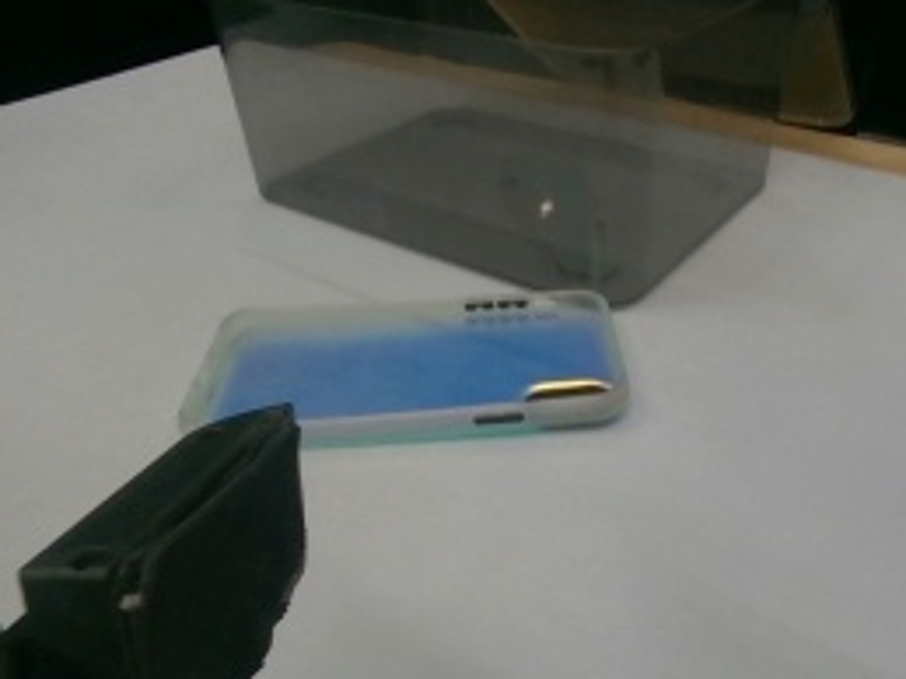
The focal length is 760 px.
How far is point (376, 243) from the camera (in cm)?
35.3
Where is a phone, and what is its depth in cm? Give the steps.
Position in the image: (435, 369)
Opposite edges: (195, 382), (621, 358)
Apparent size = √((621 − 195)² + (382 − 358)²) = 427 px
Actual size ≈ 15.4 cm
Depth = focal length × actual size / apparent size = 760 × 15.4 / 427 = 27.4 cm
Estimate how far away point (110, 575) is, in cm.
5.8
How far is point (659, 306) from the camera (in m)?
0.307
